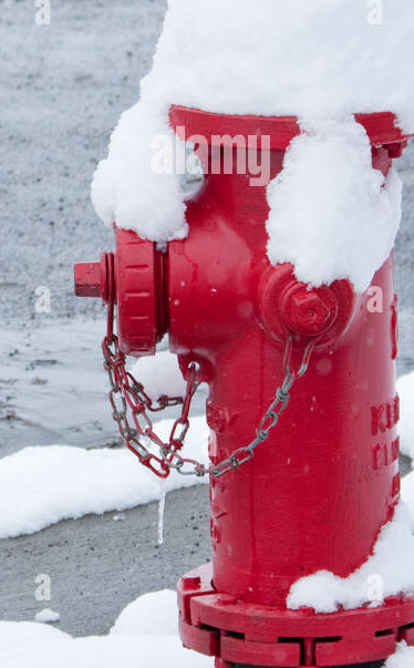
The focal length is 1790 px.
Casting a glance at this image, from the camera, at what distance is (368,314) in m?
2.67

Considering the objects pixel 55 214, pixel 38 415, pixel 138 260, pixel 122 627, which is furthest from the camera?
pixel 55 214

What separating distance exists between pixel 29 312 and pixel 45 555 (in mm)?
1186

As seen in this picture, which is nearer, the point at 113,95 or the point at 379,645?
the point at 379,645

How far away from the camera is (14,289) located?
15.7ft

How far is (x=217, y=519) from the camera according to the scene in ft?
9.14

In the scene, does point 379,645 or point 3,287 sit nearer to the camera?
point 379,645

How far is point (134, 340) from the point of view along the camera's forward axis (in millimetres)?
2607

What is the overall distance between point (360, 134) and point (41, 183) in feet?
9.84

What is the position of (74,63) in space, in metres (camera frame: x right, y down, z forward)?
(-0.48, -0.98, 6.49)

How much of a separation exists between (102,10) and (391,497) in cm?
457

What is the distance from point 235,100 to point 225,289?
0.27 metres

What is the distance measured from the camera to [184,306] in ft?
8.53

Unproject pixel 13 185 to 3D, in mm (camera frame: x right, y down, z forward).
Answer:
(-587, -450, 5436)

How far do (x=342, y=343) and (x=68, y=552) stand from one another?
114cm

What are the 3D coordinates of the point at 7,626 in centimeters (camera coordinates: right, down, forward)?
(-36, 52, 328)

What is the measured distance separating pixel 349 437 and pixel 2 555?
3.69ft

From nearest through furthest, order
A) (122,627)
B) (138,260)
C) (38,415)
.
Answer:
(138,260) → (122,627) → (38,415)

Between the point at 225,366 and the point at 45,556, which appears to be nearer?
the point at 225,366

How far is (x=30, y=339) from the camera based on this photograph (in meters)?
4.53

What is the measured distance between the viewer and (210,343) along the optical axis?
2.65m

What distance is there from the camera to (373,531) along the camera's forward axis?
9.07ft

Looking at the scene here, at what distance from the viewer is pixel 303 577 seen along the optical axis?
107 inches
